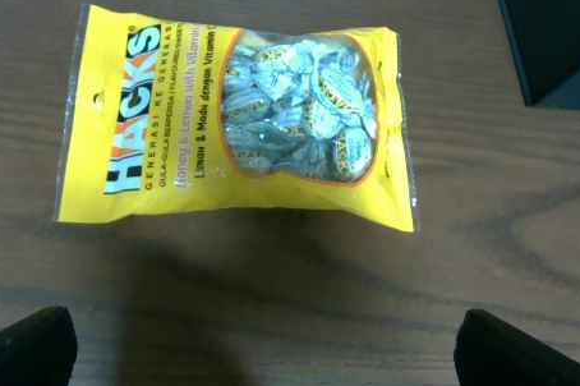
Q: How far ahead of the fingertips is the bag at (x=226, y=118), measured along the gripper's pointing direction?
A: ~10.9 centimeters
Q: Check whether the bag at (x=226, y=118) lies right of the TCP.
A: no
